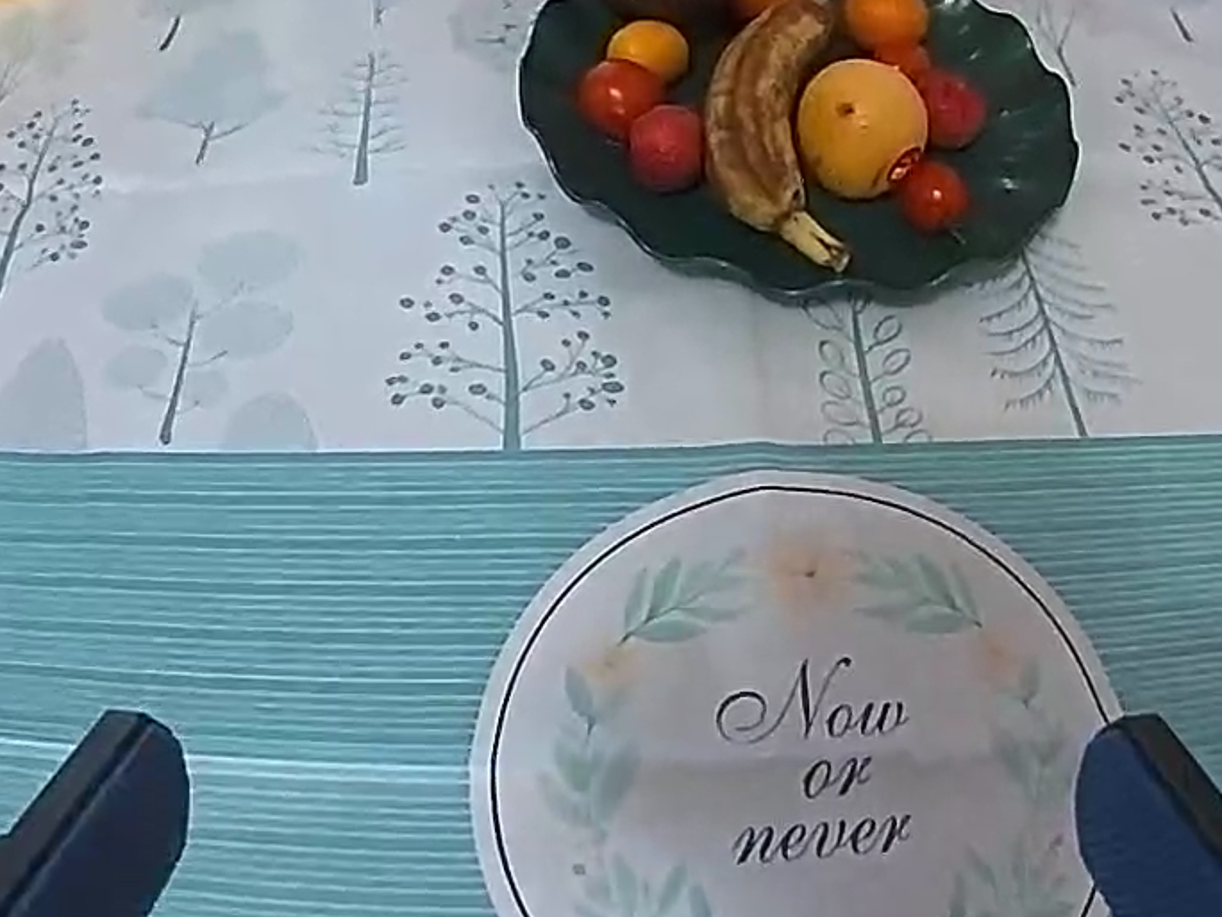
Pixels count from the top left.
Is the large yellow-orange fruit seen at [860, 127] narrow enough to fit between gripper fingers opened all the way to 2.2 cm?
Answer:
No.
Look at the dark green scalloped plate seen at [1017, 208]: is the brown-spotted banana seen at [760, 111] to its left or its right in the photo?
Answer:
Left.
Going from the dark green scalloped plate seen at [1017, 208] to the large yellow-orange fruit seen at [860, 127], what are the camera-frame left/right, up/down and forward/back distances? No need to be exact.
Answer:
7 cm to the left, 3 cm up, 2 cm back.
